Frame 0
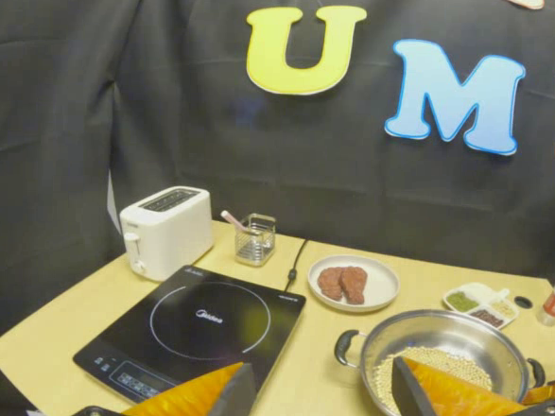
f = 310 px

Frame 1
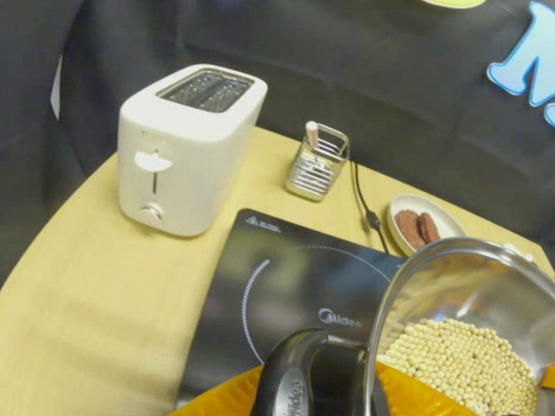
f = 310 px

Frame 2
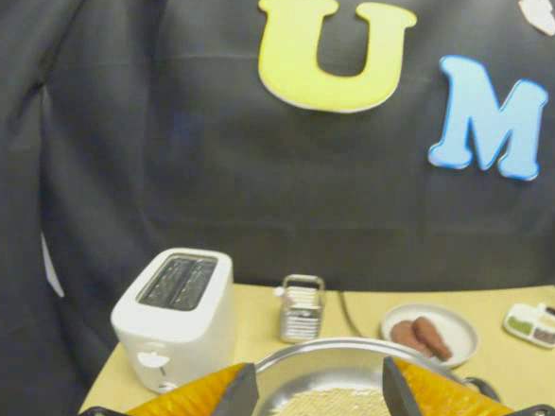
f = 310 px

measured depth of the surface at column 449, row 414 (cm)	7
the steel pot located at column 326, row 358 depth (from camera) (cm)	35
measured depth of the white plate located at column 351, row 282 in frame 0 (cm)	64
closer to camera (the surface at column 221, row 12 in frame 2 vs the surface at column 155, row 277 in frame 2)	surface at column 155, row 277 in frame 2
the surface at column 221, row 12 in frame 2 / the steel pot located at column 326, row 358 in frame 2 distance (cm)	77
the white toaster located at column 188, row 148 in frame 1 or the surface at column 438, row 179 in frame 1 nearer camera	white toaster located at column 188, row 148 in frame 1
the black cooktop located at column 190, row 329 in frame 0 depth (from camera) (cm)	44
